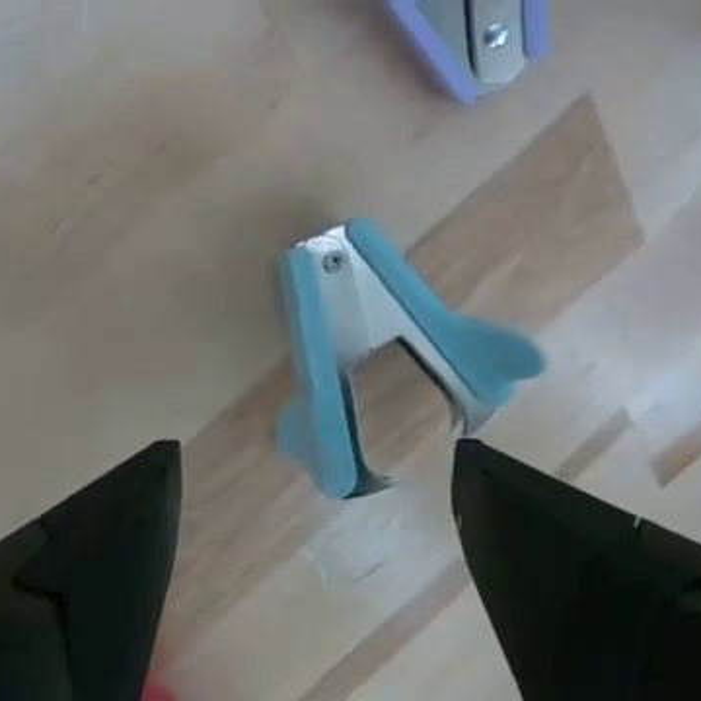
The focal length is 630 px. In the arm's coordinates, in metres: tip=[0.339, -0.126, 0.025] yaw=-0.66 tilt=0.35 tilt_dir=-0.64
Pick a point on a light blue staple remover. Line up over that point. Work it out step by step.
Light blue staple remover: pixel (365, 304)
Spot straight below the gripper: (247, 385)
Gap right in the picture ≈ 0.020 m
Gap up in the picture ≈ 0.022 m
Picture right, in the arm's axes = (cos(yaw), sin(yaw)) = (cos(-0.66), sin(-0.66)) = (0.790, -0.613)
Picture up, in the arm's axes = (-sin(yaw), cos(yaw)) = (0.613, 0.790)
Move = gap right · picture right + gap up · picture up = 0.020 · (0.790, -0.613) + 0.022 · (0.613, 0.790) = (0.029, 0.005) m
New position = tip + move = (0.339, -0.126) + (0.029, 0.005) = (0.368, -0.121) m
Length of the move = √(0.029² + 0.005²) = 0.029 m
Lined up before the move (within 0.02 m)? 0.029 ≥ 0.02, so no
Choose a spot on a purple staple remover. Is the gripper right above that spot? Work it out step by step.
Purple staple remover: pixel (478, 37)
Spot straight below the gripper: (247, 385)
Gap right in the picture ≈ 0.043 m
Gap up in the picture ≈ 0.073 m
Picture right, in the arm's axes = (cos(yaw), sin(yaw)) = (cos(-0.66), sin(-0.66)) = (0.790, -0.613)
Picture up, in the arm's axes = (-sin(yaw), cos(yaw)) = (0.613, 0.790)
Move = gap right · picture right + gap up · picture up = 0.043 · (0.790, -0.613) + 0.073 · (0.613, 0.790) = (0.079, 0.031) m
New position = tip + move = (0.339, -0.126) + (0.079, 0.031) = (0.418, -0.095) m
Length of the move = √(0.079² + 0.031²) = 0.085 m
Lined up (within 0.02 m)? 0.085 ≥ 0.02, so no
